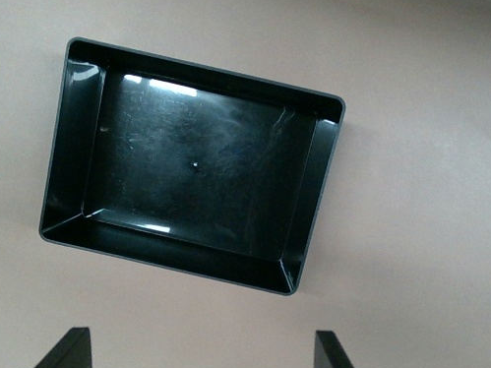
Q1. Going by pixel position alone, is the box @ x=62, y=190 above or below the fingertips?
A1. The box @ x=62, y=190 appears above the fingertips in the shot.

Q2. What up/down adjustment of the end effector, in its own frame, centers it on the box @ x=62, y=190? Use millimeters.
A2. Shift 36 mm up.

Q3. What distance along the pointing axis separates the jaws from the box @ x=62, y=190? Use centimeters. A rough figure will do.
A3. 33 cm ahead.

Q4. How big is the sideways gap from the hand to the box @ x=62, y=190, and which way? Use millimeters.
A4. 204 mm to the left, more or less.

